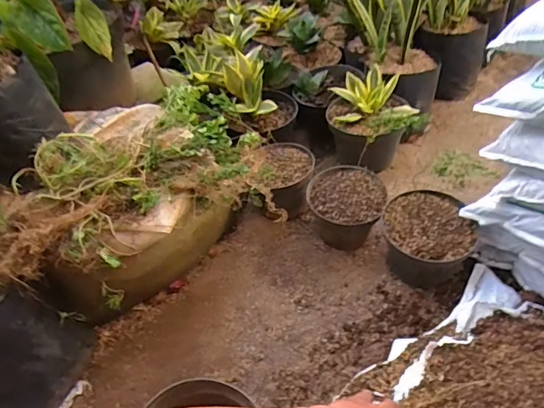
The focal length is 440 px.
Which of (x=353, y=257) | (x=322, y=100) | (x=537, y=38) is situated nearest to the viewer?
(x=537, y=38)

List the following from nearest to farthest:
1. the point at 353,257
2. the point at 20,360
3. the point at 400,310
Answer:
the point at 20,360
the point at 400,310
the point at 353,257

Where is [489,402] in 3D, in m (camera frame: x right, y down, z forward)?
(0.253, 0.230, 0.513)

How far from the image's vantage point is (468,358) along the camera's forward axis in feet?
1.988

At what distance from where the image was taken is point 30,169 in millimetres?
617

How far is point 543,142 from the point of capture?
0.603 m

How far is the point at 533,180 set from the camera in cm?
63.5

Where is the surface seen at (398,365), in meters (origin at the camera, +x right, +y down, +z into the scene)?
(0.184, 0.235, 0.644)

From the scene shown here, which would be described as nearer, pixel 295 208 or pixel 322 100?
pixel 295 208

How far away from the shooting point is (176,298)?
0.820 metres

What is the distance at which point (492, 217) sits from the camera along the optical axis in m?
0.704

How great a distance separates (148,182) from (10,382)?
342mm

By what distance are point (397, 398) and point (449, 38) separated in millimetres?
907

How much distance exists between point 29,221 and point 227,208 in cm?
34.5

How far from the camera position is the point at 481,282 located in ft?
2.416

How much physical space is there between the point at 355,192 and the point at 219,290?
31.0 cm

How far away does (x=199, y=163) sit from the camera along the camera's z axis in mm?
719

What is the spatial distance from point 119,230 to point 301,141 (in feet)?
2.031

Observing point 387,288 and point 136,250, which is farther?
point 387,288

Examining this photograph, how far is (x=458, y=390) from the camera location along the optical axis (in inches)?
21.92

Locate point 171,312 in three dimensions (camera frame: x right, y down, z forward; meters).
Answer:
(-0.184, 0.197, 0.806)

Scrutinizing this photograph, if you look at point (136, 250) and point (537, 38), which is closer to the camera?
point (537, 38)

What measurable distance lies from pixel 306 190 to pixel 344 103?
262 millimetres
